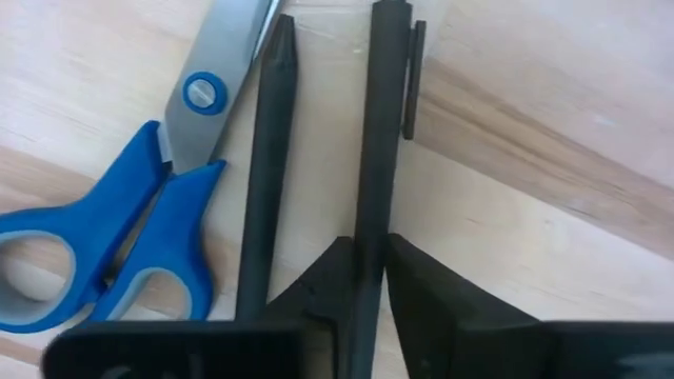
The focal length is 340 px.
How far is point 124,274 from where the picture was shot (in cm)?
9.3

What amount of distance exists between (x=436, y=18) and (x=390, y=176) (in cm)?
3.9

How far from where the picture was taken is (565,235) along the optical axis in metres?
0.103

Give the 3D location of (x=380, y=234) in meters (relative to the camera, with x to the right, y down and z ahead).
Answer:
(0.012, 0.012, 0.095)

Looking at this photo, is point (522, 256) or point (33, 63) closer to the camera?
point (33, 63)

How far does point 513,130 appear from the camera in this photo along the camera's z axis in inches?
3.60

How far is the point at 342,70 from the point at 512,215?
0.064 metres

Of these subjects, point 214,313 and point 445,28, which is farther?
point 214,313

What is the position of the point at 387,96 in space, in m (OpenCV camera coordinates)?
(0.012, -0.023, 0.083)

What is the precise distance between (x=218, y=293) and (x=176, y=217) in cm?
2.9

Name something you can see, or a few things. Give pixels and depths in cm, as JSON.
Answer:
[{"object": "blue-handled scissors", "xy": [137, 221], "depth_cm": 9.2}, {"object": "black clipped pen", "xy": [381, 126], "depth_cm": 8.5}]

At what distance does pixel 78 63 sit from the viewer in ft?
0.272

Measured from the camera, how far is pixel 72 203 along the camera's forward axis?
87mm

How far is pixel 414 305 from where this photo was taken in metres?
0.079

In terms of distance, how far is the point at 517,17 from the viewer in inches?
3.24

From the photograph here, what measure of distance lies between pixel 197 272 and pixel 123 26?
65 mm

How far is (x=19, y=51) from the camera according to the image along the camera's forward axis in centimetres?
8.2
